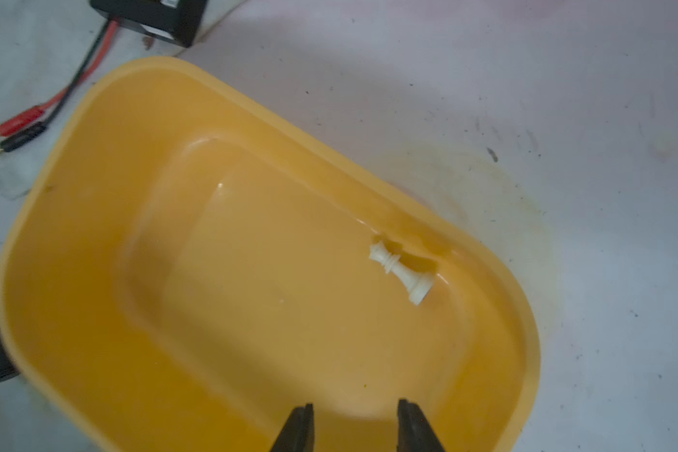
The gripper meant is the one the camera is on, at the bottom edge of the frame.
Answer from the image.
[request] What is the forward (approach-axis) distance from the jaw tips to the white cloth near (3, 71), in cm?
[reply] 20.0 cm
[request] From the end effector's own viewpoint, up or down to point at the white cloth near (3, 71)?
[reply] up
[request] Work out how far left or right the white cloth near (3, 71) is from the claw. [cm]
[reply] left 25.9 cm
